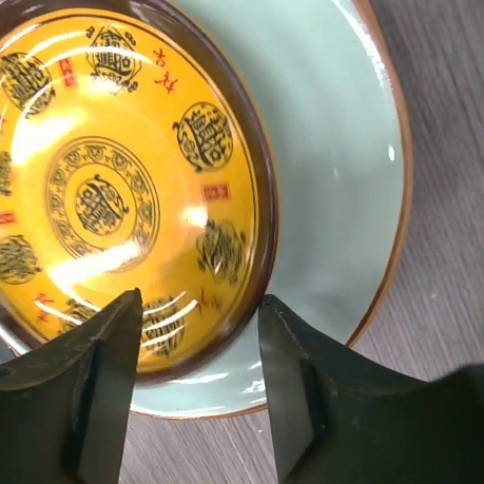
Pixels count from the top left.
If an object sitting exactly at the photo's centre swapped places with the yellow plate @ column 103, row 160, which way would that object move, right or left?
left

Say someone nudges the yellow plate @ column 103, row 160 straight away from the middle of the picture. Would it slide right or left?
left

